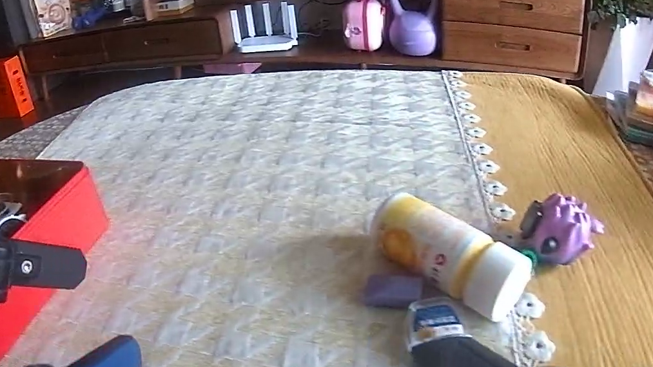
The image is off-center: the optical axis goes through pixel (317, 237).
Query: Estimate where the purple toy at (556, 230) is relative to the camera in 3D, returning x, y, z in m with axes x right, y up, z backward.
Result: [0.177, 0.000, -0.295]
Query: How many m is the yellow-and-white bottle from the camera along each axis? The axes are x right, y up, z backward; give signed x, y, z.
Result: [0.105, -0.023, -0.272]
